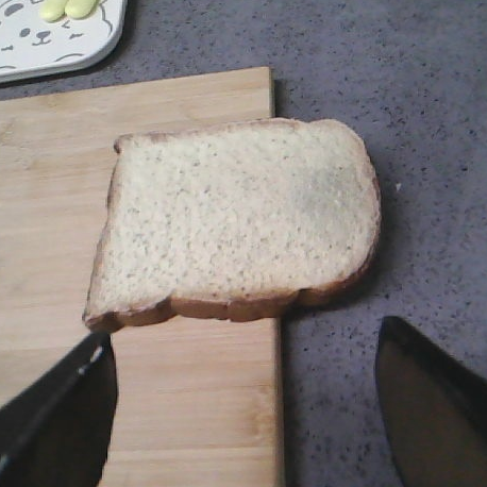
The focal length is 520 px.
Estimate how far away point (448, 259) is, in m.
0.256
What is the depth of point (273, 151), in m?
0.272
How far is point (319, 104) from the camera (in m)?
0.326
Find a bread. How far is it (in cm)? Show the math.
Pixel: (239, 221)
Edge pixels: (102, 231), (379, 210)
Size in the image = sqrt((379 - 102)^2 + (231 - 210)^2) = 278 px
Physical size: about 13.6 cm
Distance from the camera = focal length * physical size / size in the image = 520 * 13.6 / 278 = 25.4 cm
